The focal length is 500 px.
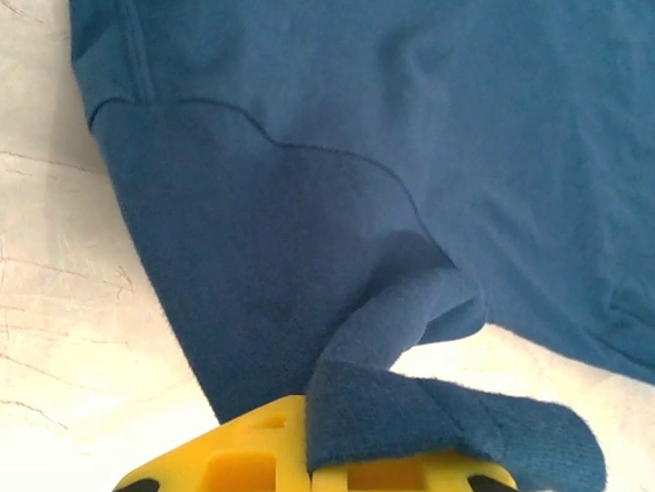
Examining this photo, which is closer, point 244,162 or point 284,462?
point 284,462

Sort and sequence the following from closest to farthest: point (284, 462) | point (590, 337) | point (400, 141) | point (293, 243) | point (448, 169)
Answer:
point (284, 462) → point (293, 243) → point (400, 141) → point (448, 169) → point (590, 337)

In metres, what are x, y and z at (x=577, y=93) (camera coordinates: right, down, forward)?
(0.201, -0.122, 0.400)

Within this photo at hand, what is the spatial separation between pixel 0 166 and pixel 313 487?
0.514 ft

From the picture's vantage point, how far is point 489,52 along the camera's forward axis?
33.5 cm

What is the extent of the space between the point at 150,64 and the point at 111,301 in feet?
0.305

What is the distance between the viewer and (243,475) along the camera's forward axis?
72mm

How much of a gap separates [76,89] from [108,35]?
2.5 centimetres

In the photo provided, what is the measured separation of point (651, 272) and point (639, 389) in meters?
0.114

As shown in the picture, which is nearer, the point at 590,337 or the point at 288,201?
the point at 288,201

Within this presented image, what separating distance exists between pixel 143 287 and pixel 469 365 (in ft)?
0.707

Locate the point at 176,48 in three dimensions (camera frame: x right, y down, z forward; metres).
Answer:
(-0.061, -0.080, 0.195)

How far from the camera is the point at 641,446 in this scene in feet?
1.615

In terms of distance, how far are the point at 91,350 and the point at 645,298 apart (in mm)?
461

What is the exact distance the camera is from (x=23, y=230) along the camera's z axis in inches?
6.48

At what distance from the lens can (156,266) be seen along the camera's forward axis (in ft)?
0.602

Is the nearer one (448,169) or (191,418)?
(191,418)

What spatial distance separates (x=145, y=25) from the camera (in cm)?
18.7

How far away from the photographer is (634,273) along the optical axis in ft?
1.480

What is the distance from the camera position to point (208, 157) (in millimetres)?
199

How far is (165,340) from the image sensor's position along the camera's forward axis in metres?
0.196

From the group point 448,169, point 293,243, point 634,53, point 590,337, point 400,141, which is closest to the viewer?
point 293,243

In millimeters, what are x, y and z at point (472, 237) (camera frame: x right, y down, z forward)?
(92, -6, 319)
